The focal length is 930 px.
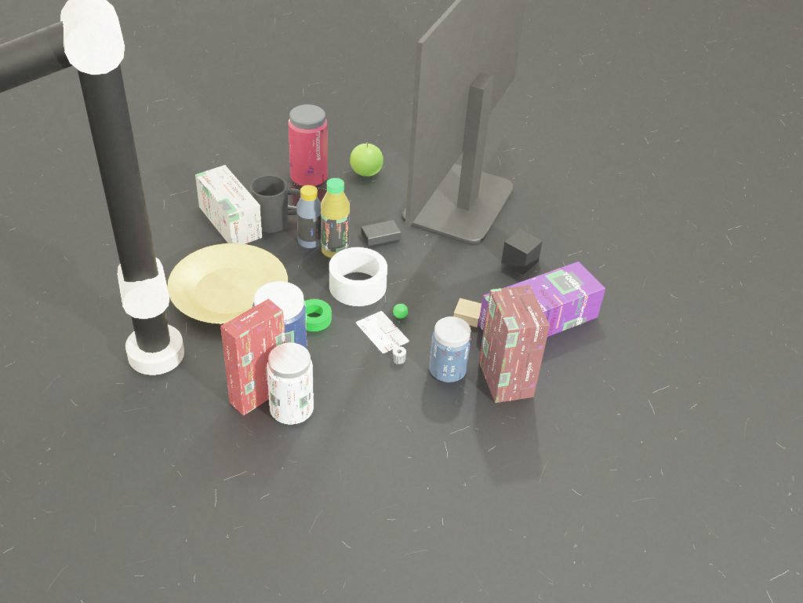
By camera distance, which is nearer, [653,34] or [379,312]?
[379,312]

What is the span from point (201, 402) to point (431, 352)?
371 millimetres

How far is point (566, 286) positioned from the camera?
5.224ft

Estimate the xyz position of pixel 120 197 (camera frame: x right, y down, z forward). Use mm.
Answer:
(-383, -142, 1270)

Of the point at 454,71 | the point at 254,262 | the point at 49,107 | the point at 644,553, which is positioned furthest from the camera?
the point at 49,107

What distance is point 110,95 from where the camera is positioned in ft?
3.824

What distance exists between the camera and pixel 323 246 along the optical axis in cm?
171.9

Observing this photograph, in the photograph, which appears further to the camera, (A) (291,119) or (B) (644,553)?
(A) (291,119)

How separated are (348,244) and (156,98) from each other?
2.209 feet

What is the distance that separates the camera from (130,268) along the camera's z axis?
53.58 inches

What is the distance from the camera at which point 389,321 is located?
1.611 m

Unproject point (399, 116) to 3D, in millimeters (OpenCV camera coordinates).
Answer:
(-4, -413, 2082)

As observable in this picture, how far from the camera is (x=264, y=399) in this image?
1.463 metres

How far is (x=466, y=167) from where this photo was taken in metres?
1.767

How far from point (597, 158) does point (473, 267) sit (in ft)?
1.540

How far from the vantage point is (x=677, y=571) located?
128.7 cm

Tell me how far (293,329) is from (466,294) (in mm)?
360
